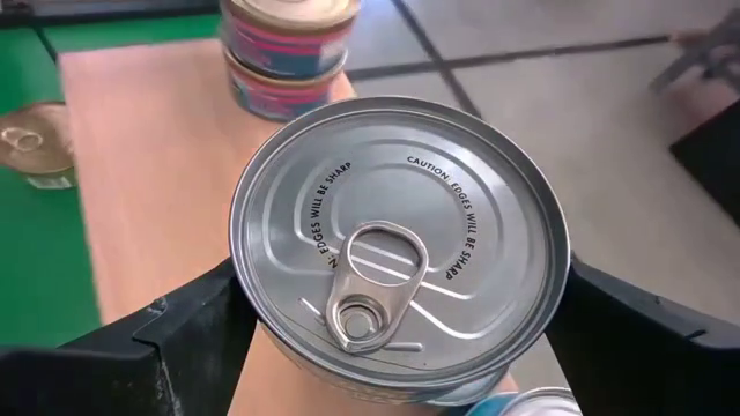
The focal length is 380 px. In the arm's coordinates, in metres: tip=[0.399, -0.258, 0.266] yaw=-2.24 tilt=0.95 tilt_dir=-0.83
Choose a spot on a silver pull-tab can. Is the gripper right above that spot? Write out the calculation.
Silver pull-tab can: at (399, 231)
Going straight down, the gripper lands at: (405, 272)
Gap right in the image ≈ -0.008 m
Gap up in the image ≈ 0.002 m
Image right, in the arm's axes = (cos(yaw), sin(yaw)) = (cos(-2.24), sin(-2.24)) = (-0.620, -0.784)
Image up, in the arm's axes = (-sin(yaw), cos(yaw)) = (0.784, -0.620)
Move = gap right · image right + gap up · image up = -0.008 · (-0.620, -0.784) + 0.002 · (0.784, -0.620) = (0.007, 0.005) m
New position = tip + move = (0.399, -0.258) + (0.007, 0.005) = (0.406, -0.253) m
Length of the move = √(0.007² + 0.005²) = 0.009 m
Lined up (within 0.02 m)? 0.009 < 0.02, so yes
